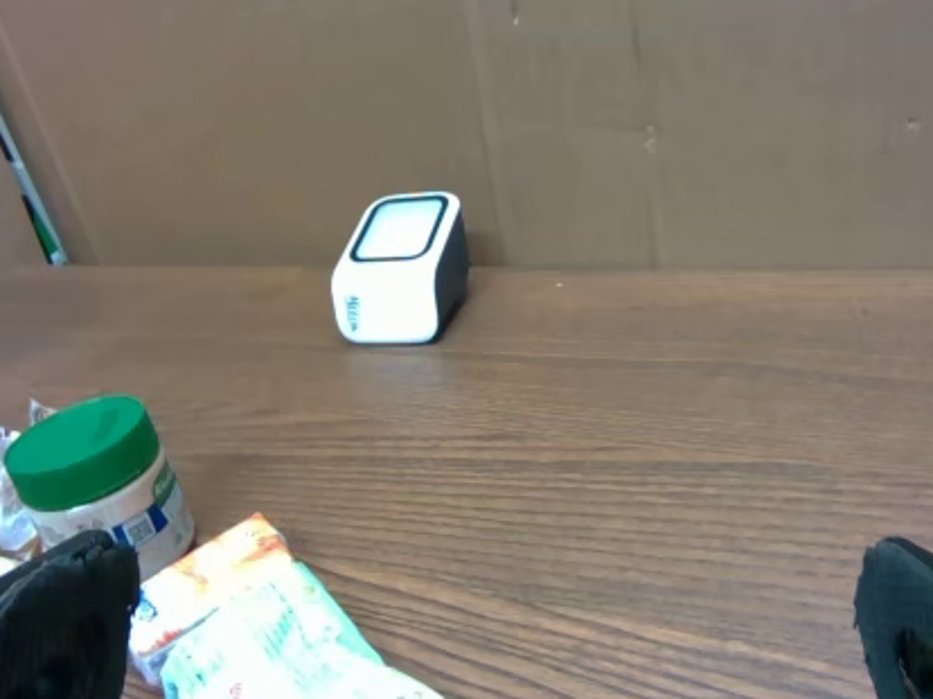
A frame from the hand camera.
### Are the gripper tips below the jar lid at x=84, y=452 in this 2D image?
yes

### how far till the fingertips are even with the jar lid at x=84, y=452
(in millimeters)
210

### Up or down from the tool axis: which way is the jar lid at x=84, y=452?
down

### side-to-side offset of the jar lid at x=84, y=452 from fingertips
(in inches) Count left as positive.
8.0

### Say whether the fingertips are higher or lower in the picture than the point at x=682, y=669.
higher

